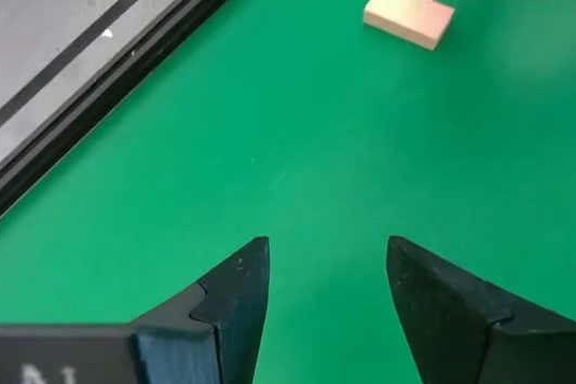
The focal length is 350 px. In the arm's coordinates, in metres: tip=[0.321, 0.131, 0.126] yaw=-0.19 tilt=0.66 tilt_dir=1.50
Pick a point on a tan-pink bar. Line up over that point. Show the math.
Tan-pink bar: at (409, 22)
Going straight down, the gripper lands at: (332, 285)
Error right in the picture: about 0.064 m
Error up in the picture: about 0.191 m
Picture right, in the arm's axes = (cos(yaw), sin(yaw)) = (cos(-0.19), sin(-0.19)) = (0.982, -0.189)
Picture up, in the arm's axes = (-sin(yaw), cos(yaw)) = (0.189, 0.982)
Move = error right * picture right + error up * picture up = 0.064 * (0.982, -0.189) + 0.191 * (0.189, 0.982) = (0.099, 0.175) m
Target = tip + move = (0.321, 0.131) + (0.099, 0.175) = (0.420, 0.306) m
Length of the move = sqrt(0.099^2 + 0.175^2) = 0.201 m
Lined up to begin with (within 0.02 m)? 0.201 >= 0.02, so no
